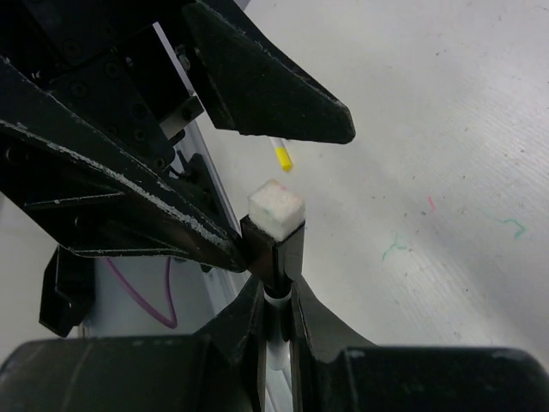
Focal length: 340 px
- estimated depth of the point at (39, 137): 0.080 m
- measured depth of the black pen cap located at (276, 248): 0.083 m
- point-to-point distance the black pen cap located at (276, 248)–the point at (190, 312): 0.444 m
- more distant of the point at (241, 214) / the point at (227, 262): the point at (241, 214)
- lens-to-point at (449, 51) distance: 0.289 m
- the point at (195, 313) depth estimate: 0.477 m
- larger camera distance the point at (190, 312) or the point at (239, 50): the point at (190, 312)
